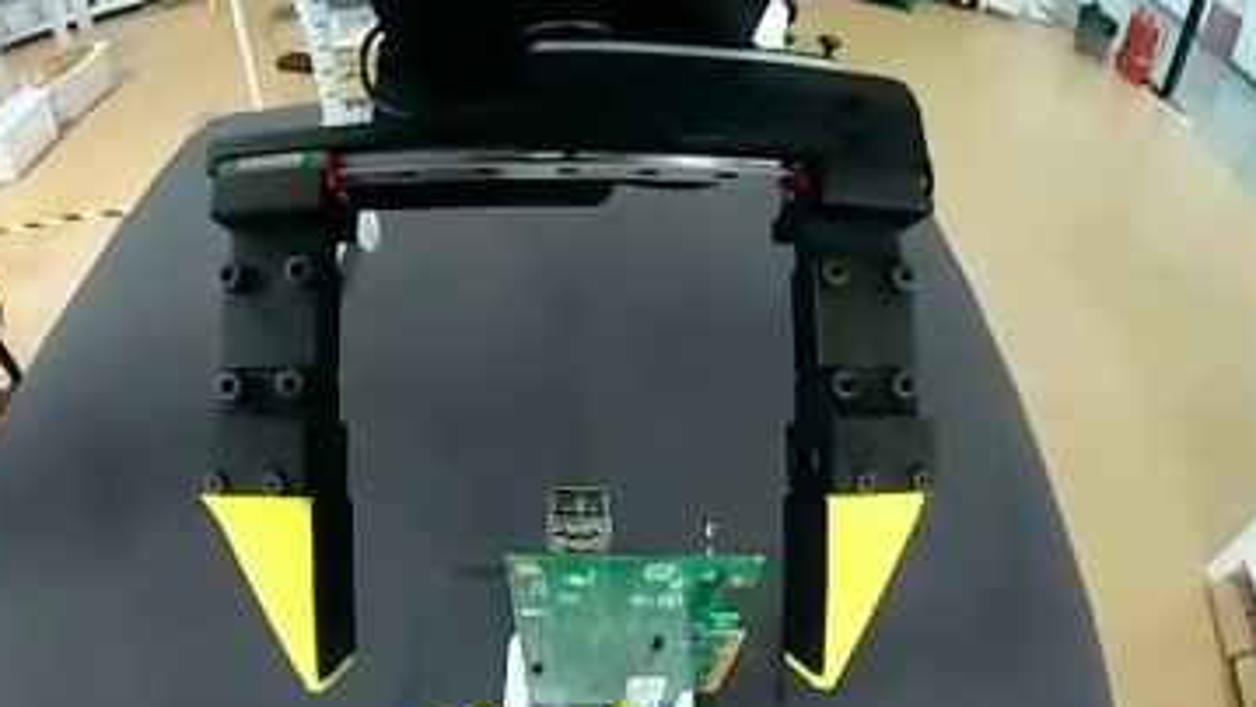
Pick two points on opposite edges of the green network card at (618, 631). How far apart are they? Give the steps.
True size ~ 6.8 cm
Opposite edges: (516, 631), (743, 631)
Size in the image = 743 - 516 = 227 px
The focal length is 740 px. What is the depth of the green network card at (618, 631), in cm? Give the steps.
Distance from the camera = focal length * true size / size in the image = 740 * 6.8 / 227 = 22.2 cm
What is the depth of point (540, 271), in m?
0.47
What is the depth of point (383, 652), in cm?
31.7
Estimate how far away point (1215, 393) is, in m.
1.43
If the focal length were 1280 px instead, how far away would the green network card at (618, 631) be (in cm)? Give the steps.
Distance from the camera = focal length * true size / size in the image = 1280 * 6.8 / 227 = 38.3 cm
